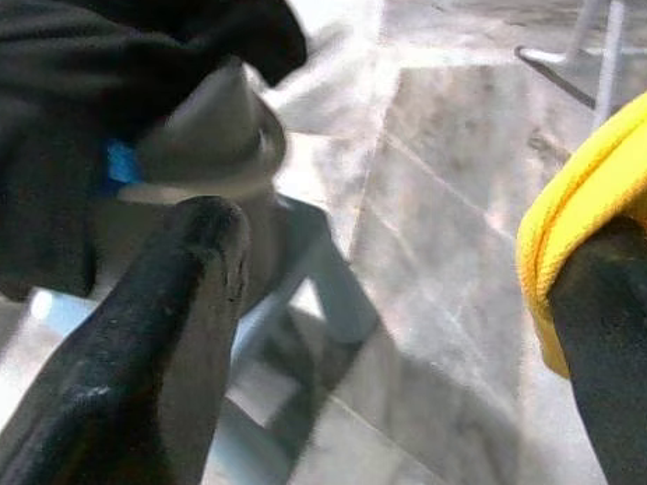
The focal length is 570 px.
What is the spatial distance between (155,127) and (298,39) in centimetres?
14.9

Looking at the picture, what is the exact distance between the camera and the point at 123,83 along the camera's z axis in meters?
0.383

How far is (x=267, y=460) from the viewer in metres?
0.726

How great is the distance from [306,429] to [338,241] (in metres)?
0.319

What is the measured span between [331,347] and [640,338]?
2.716 ft

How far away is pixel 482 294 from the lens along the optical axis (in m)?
0.879

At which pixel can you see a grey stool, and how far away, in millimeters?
(207, 169), 455 millimeters

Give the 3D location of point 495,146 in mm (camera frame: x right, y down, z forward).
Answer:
(325, -183, 1039)

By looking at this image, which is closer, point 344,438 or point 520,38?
point 344,438

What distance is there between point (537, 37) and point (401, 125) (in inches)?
15.51

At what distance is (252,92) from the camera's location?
50.2 centimetres

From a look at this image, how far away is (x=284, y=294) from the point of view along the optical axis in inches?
25.46

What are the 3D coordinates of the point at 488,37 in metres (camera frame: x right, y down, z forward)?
(0.373, -0.466, 1.223)

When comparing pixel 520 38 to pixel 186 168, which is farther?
pixel 520 38

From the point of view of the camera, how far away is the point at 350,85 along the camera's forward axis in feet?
3.952

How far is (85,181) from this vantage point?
37.4 centimetres

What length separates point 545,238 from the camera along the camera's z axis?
8.8 cm

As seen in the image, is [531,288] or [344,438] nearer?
[531,288]
